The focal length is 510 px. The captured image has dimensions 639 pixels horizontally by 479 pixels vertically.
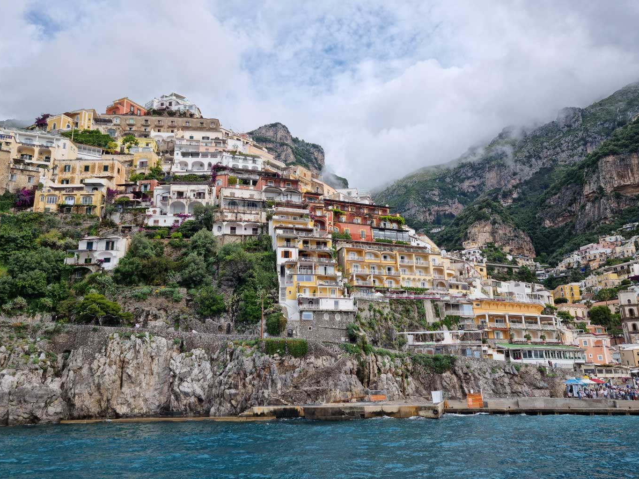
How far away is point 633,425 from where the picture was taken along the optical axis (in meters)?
34.4

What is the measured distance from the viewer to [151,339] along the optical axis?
137 ft

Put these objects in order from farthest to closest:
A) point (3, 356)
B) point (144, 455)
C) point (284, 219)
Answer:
1. point (284, 219)
2. point (3, 356)
3. point (144, 455)

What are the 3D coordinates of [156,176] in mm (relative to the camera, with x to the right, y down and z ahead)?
(-23059, -8898, 72962)

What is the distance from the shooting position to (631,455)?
960 inches

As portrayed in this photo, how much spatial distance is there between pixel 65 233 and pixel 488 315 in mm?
48629

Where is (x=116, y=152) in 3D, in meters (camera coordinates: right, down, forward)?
(-30.70, -13.21, 78.31)

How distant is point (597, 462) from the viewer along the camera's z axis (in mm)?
23074

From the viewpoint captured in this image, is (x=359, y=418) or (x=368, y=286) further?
(x=368, y=286)

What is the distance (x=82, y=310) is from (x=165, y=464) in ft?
80.3

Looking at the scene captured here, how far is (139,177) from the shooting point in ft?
236

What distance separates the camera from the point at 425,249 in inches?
2551

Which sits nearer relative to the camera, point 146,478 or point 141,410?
point 146,478

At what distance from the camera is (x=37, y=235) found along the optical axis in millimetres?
55869

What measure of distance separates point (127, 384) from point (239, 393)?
884 centimetres

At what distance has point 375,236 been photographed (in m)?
65.7

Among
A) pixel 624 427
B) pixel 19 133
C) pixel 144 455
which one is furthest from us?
pixel 19 133

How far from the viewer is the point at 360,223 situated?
67344 millimetres

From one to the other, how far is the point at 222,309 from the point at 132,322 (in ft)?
25.5

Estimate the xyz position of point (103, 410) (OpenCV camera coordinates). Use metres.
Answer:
(-16.46, 13.09, 39.47)

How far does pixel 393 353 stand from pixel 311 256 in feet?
49.6

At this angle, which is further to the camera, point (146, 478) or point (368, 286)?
point (368, 286)

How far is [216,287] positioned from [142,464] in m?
27.1
